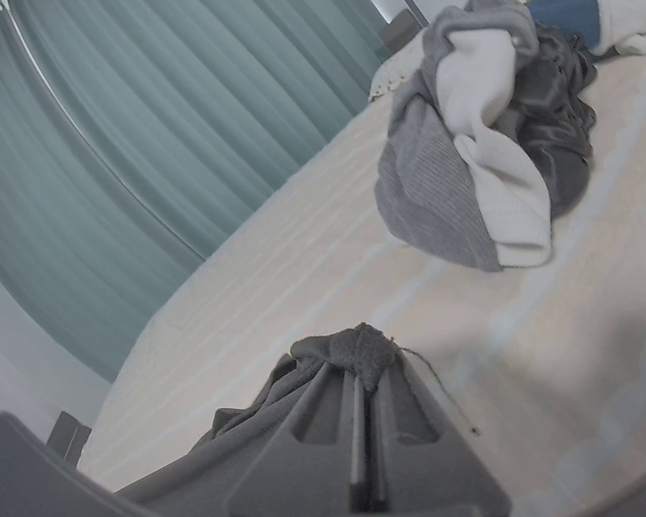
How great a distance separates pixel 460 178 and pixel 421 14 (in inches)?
48.72

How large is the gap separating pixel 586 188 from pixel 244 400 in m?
0.35

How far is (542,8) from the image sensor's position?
0.441ft

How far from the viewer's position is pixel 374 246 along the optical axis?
0.27 meters

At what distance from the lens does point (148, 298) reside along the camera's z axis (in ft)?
5.20

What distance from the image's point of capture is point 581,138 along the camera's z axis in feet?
0.34

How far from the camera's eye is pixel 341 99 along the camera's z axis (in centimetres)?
126.6

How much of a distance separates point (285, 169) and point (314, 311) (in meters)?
1.24

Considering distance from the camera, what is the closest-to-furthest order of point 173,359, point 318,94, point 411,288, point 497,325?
1. point 497,325
2. point 411,288
3. point 173,359
4. point 318,94

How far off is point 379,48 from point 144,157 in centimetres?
147.0

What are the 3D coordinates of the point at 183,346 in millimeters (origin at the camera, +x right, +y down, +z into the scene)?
(-305, 197, 544)

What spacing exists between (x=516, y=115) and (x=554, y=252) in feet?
0.29

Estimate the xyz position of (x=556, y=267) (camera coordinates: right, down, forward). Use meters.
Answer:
(0.133, 0.011, 0.116)

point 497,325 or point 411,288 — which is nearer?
point 497,325

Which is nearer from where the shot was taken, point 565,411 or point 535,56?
point 565,411

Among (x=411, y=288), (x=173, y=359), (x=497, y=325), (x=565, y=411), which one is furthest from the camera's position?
(x=173, y=359)

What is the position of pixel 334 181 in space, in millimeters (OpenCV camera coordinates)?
(23, -164, 549)

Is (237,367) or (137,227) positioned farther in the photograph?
(137,227)

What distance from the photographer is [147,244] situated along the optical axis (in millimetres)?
1434

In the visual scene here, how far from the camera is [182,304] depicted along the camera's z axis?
906 millimetres

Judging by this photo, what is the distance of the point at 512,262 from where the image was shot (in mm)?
133

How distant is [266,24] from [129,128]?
0.93 metres

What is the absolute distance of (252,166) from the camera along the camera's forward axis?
1342 millimetres
